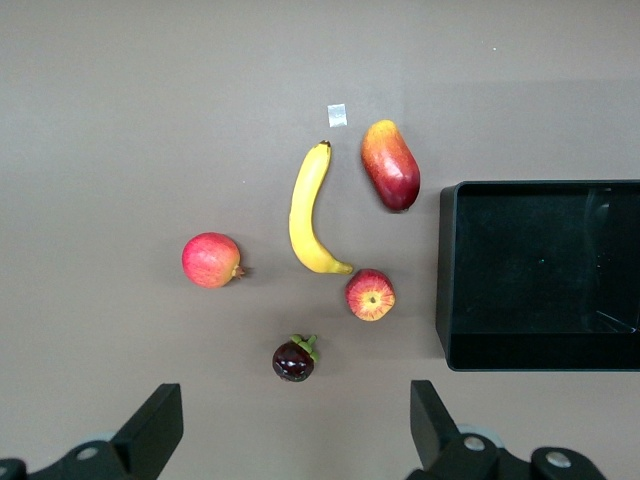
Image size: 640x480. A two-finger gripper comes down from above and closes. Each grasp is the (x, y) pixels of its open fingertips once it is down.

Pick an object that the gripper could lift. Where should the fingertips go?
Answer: [[362, 180], [418, 152]]

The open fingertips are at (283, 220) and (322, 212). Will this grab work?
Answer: Yes

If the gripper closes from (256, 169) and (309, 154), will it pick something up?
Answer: No

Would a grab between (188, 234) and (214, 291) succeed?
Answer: Yes

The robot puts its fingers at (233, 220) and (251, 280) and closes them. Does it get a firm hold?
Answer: No

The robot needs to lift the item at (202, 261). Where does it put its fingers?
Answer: [[193, 232], [230, 285]]

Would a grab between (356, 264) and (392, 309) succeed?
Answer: Yes

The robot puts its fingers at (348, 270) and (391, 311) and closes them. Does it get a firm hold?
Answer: Yes

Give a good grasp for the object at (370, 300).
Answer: [[339, 298], [398, 283]]

